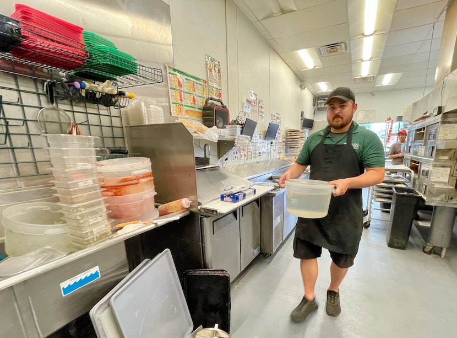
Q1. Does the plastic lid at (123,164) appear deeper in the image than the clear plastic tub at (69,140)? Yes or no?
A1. Yes.

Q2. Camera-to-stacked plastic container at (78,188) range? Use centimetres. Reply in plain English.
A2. Around 90.3 cm.

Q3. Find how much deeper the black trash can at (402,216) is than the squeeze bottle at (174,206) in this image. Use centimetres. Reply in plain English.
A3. 93.0 cm.

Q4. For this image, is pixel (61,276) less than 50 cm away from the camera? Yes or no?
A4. No.

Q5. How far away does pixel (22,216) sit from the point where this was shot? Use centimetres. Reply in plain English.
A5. 96.6 cm, roughly.

